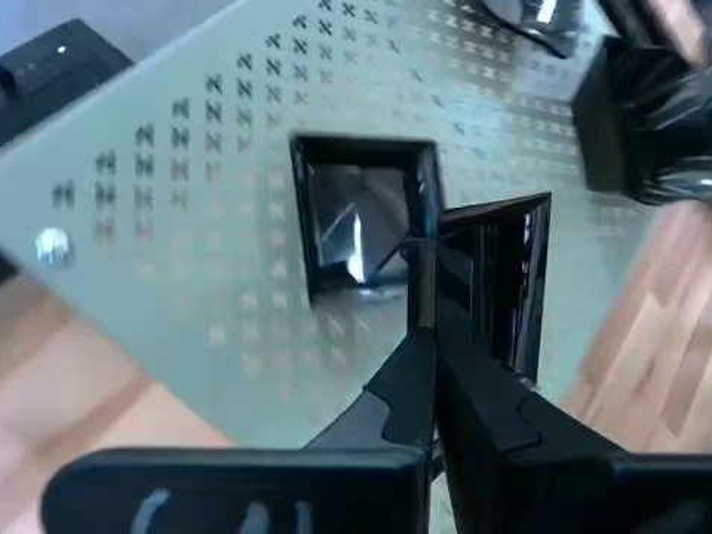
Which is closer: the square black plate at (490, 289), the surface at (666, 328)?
square black plate at (490, 289)
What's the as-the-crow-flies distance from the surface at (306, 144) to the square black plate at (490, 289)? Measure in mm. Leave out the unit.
88
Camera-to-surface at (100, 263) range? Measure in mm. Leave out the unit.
153
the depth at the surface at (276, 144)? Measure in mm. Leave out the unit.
181
